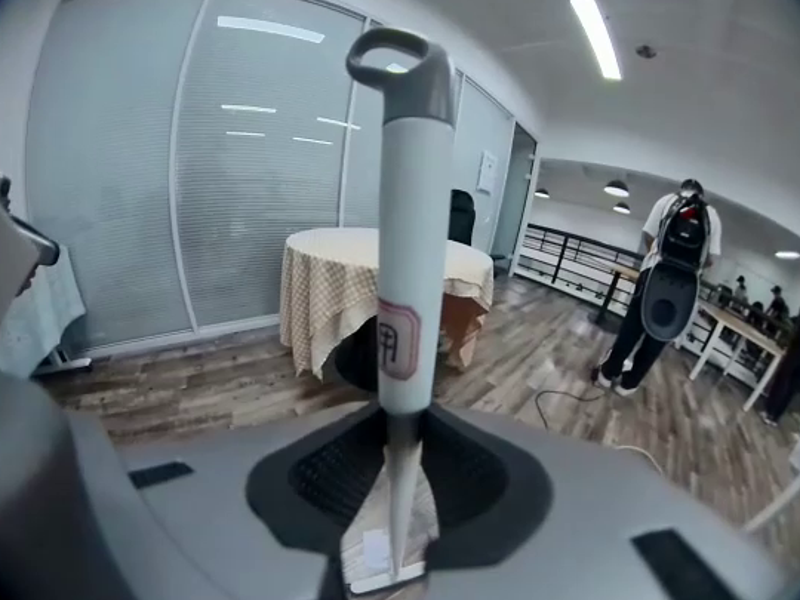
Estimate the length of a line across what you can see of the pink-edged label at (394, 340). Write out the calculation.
True span ≈ 1.6 cm
Opposite edges: (378, 340), (420, 340)
Span in the image = 420 - 378 = 42 px
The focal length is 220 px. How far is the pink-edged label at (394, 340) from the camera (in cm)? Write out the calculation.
Distance from the camera = focal length · true span / span in the image = 220 · 1.6 / 42 = 8.4 cm
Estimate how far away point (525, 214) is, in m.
3.385
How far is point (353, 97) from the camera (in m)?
1.242
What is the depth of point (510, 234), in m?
3.413
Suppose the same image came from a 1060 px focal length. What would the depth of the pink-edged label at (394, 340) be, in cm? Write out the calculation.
Distance from the camera = focal length · true span / span in the image = 1060 · 1.6 / 42 = 40.4 cm
